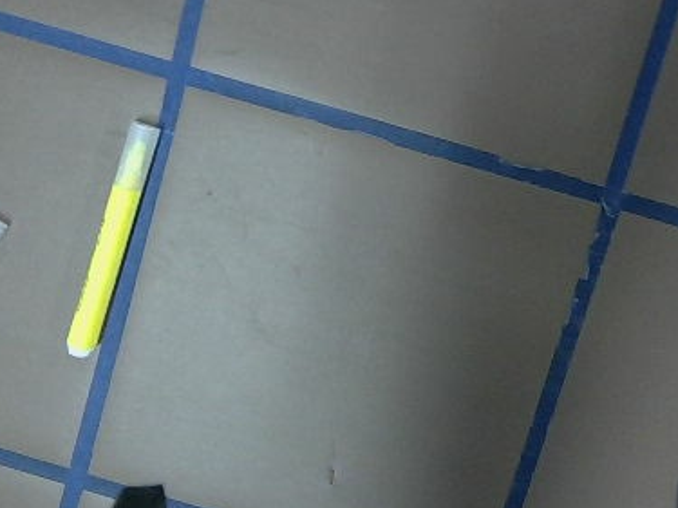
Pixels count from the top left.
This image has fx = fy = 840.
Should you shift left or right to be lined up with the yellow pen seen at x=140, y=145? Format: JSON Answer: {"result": "left"}
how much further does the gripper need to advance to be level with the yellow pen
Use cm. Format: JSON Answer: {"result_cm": 29.1}
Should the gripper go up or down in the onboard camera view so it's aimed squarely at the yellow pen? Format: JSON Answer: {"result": "up"}
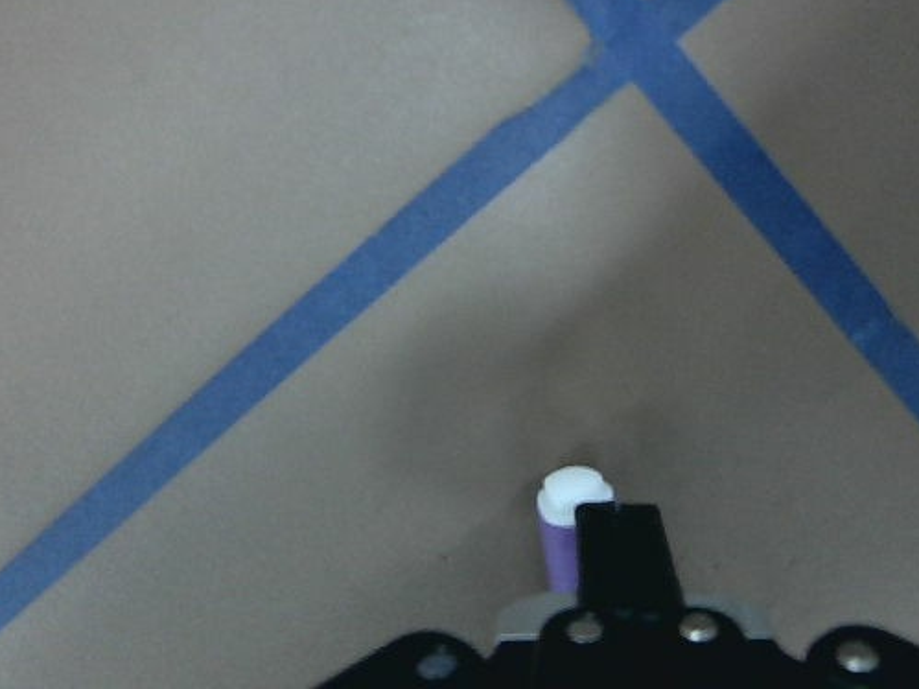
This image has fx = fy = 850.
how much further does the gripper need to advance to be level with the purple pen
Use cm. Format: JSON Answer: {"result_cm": 1.2}
